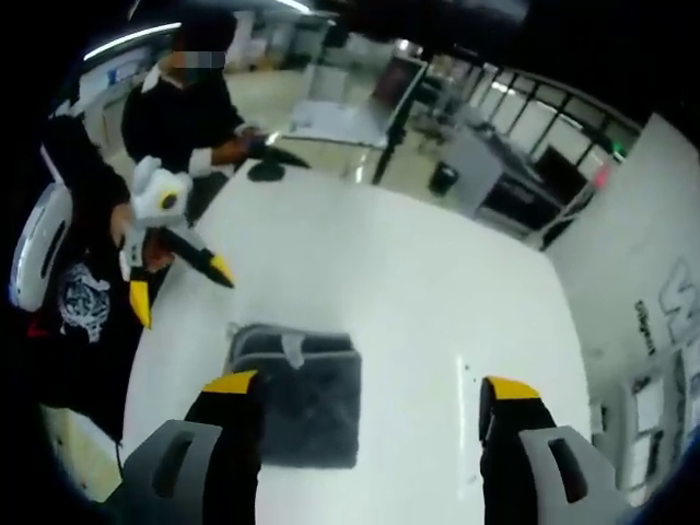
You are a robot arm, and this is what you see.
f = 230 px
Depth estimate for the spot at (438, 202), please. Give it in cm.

About 209.8 centimeters

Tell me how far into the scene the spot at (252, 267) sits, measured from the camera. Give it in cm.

About 37.9 centimeters

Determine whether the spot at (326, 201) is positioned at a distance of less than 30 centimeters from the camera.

No

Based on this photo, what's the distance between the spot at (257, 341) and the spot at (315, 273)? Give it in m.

About 0.173 meters

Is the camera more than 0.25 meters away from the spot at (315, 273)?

Yes

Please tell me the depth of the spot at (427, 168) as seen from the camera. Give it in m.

About 2.469 meters

